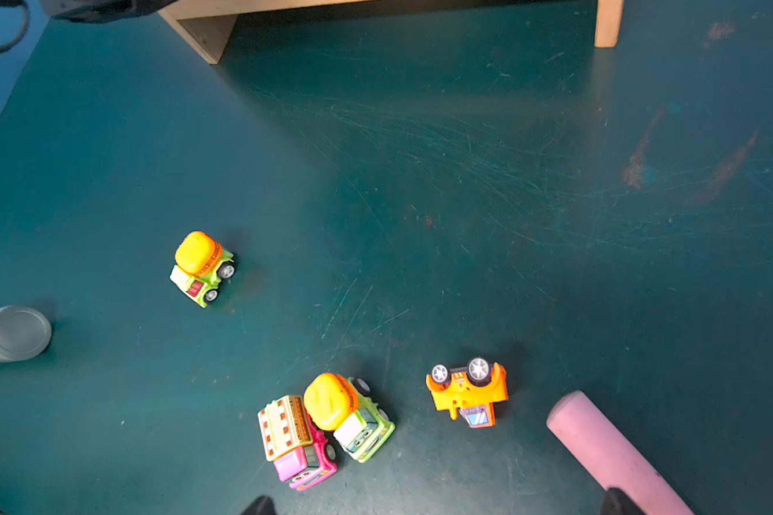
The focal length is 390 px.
Placing cropped thumbnails of the silver cylinder at 1,335 and the orange car at 468,388 side by side in their original left-to-right order, which would be at the right end, the orange car at 468,388 or the silver cylinder at 1,335? the orange car
To nudge the silver cylinder at 1,335 with the gripper, which way should the gripper head, right or left, from the camera's view? left
Which side should I shove the pink handle at 581,427 from, right or left, so it slides out of the frame across the closer side edge? left
